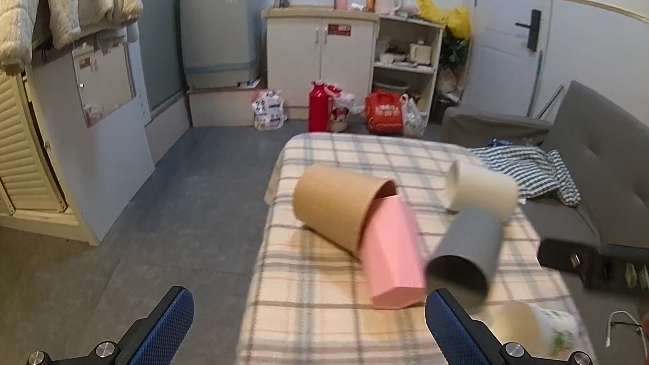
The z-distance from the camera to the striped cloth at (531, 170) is 0.774 metres.
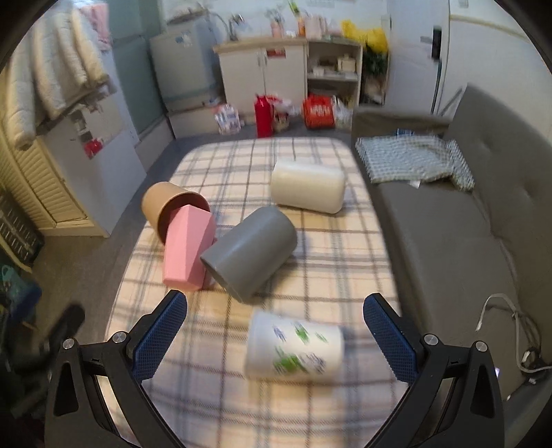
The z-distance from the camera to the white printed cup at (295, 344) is 0.154 metres.
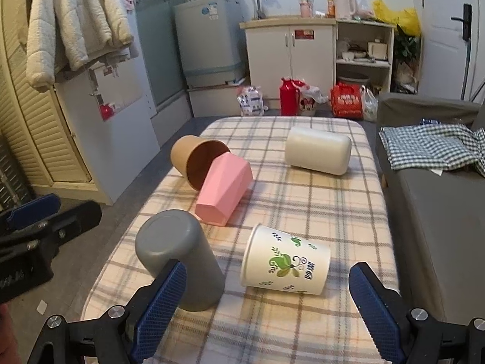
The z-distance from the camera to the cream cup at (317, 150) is 0.376 metres.
